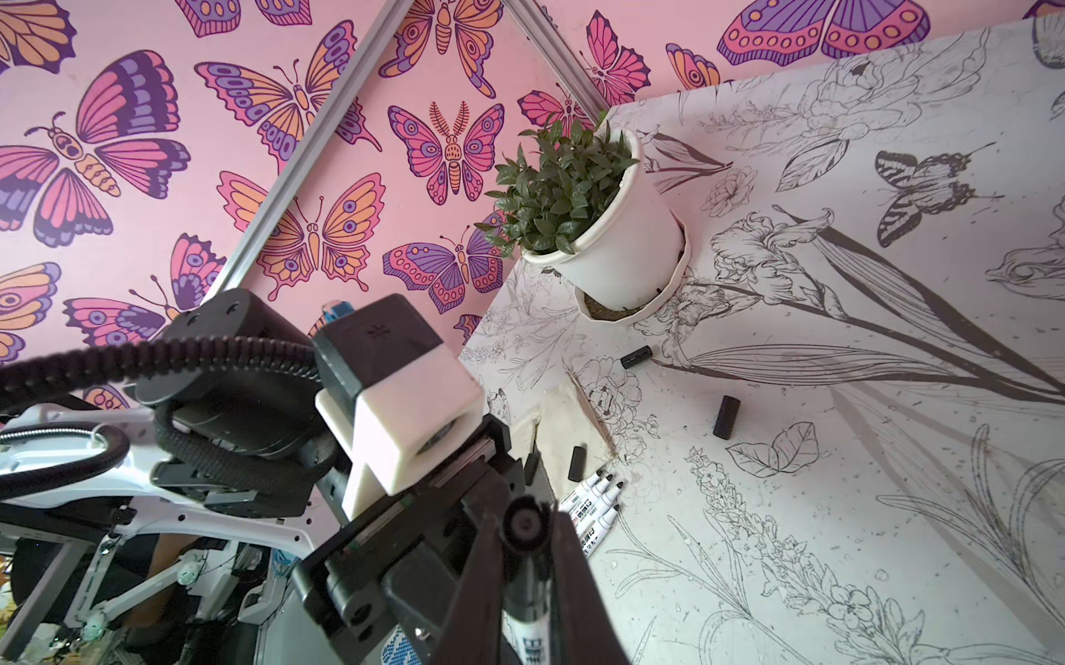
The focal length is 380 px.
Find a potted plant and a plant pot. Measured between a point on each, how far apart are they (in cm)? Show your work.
Potted plant: at (589, 223), depth ≈ 38.1 cm
Plant pot: at (623, 264), depth ≈ 40.2 cm
Gap across the image ≈ 5.4 cm
Depth gap = 40.2 − 38.1 = 2.1 cm
Total distance = √(gap across the image² + depth gap²) = √(5.4² + 2.1²) = 5.8 cm
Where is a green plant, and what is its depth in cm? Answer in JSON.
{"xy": [556, 197], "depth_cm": 37.7}
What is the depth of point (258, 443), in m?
0.169
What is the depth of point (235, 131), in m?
0.563
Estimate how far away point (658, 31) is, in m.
0.555
